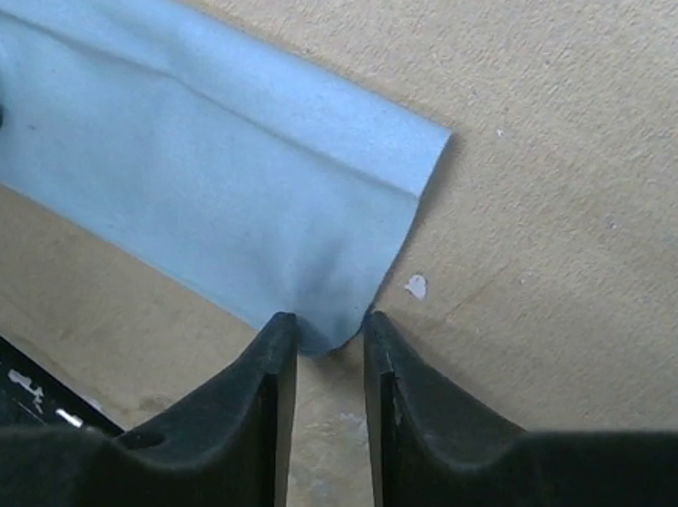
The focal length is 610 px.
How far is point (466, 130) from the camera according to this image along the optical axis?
0.13 meters

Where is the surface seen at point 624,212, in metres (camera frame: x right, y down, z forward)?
(0.060, -0.009, 0.128)

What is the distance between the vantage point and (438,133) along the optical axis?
13.2 centimetres

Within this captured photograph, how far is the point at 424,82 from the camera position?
132mm

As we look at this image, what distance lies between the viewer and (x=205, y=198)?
0.512ft

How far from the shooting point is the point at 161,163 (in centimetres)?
15.6

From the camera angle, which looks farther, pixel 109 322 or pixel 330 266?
pixel 109 322

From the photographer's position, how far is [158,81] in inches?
5.89

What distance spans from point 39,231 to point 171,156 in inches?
2.06

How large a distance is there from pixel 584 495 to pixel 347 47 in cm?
11.9

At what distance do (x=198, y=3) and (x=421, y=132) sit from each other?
2.39 inches

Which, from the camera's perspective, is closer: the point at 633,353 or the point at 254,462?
the point at 254,462

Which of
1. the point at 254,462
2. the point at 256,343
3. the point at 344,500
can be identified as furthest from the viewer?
the point at 344,500

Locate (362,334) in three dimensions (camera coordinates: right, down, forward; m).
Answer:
(0.006, 0.020, 0.148)

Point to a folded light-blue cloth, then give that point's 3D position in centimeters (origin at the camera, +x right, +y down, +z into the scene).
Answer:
(186,161), at (-3.9, -2.3, 15.4)

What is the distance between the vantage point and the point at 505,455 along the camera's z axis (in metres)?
0.04

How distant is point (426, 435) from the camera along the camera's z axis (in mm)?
76

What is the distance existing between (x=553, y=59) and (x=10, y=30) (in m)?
0.14
